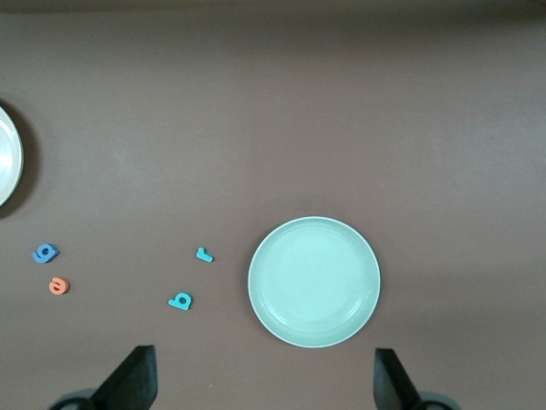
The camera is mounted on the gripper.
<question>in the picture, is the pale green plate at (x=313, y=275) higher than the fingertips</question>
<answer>Yes.</answer>
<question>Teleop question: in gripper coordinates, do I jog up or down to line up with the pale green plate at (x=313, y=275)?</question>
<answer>Down.</answer>
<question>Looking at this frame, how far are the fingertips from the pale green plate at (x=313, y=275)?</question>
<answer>41.6 cm.</answer>
